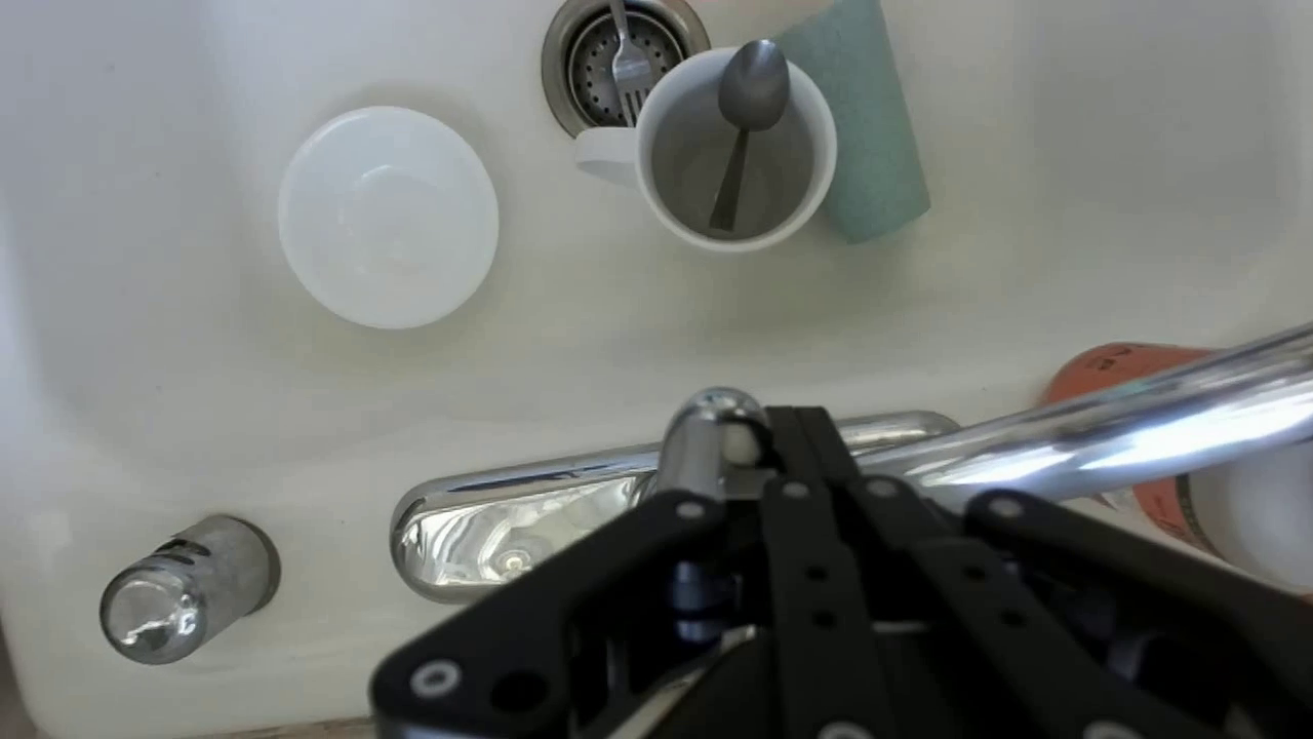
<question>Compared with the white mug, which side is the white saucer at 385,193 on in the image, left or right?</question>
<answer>Left</answer>
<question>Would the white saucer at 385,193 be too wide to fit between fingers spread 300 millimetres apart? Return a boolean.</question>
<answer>False</answer>
